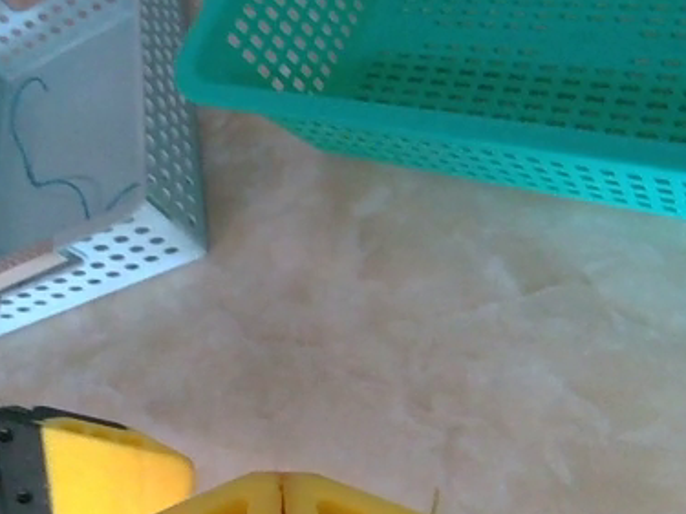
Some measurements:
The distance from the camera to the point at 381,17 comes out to 18.6 inches.
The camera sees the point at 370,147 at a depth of 15.6 inches.
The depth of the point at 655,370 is 13.0 inches.
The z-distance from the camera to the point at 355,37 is 18.4 inches.
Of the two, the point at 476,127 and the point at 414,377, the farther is the point at 414,377.
